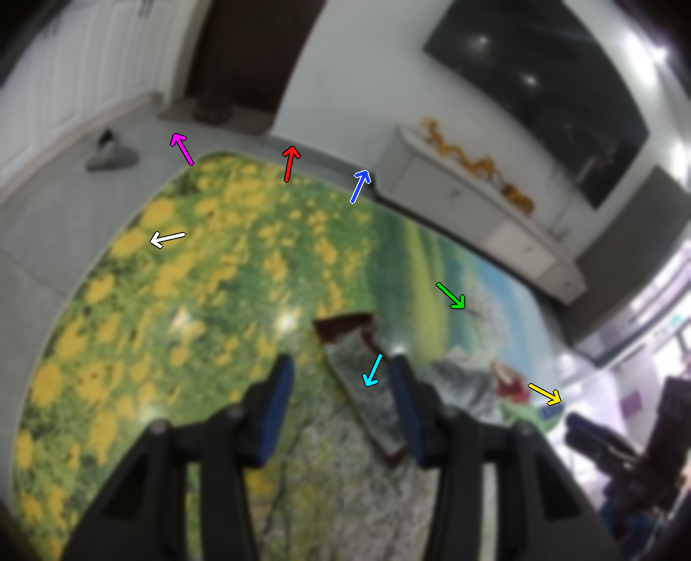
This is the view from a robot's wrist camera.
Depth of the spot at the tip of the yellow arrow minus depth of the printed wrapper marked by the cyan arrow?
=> The spot at the tip of the yellow arrow is more remote from the camera than the printed wrapper marked by the cyan arrow by 110 mm.
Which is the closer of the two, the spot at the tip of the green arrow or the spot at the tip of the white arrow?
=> Of the spot at the tip of the green arrow and the spot at the tip of the white arrow, the one in front from the camera's view is the spot at the tip of the white arrow.
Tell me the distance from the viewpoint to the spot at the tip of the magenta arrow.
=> The scene depth at the spot at the tip of the magenta arrow is 1054 mm.
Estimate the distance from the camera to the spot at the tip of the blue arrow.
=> The depth of the spot at the tip of the blue arrow is 1332 mm.
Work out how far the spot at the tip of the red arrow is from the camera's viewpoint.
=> In camera coordinates, the spot at the tip of the red arrow has a depth of 1260 mm.
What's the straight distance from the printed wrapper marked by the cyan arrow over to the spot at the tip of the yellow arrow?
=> Between the printed wrapper marked by the cyan arrow and the spot at the tip of the yellow arrow, the distance is 337 mm.
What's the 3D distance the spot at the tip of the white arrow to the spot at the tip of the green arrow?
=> The actual distance between the spot at the tip of the white arrow and the spot at the tip of the green arrow is close to 319 mm.
